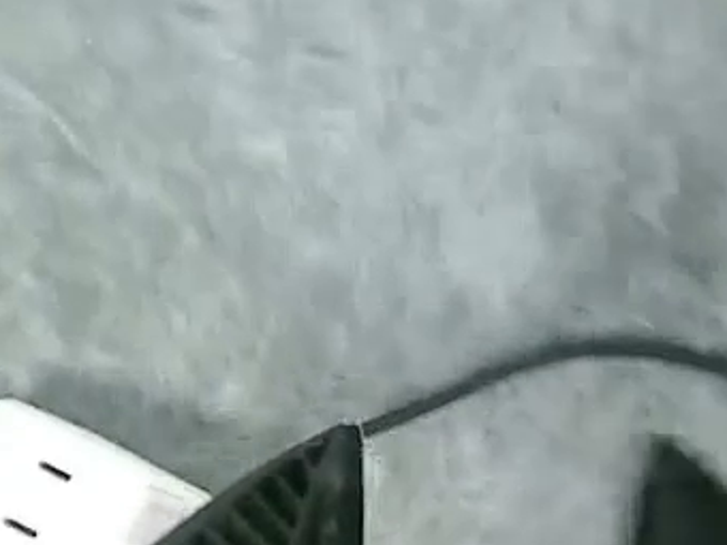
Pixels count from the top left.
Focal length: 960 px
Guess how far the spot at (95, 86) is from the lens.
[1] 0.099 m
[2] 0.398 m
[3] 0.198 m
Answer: [3]
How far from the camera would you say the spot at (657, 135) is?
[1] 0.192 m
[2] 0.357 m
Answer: [1]
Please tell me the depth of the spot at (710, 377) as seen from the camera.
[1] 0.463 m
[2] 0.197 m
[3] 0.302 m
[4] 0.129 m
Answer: [2]
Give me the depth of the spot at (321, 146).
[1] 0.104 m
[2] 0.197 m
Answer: [2]
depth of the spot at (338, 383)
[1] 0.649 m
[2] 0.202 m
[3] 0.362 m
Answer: [2]
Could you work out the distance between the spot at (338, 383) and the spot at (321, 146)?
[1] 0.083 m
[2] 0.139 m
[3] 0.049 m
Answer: [3]
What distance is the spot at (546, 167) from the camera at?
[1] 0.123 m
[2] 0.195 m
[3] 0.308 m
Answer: [2]
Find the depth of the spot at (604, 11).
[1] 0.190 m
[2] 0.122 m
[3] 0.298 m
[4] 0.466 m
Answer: [1]
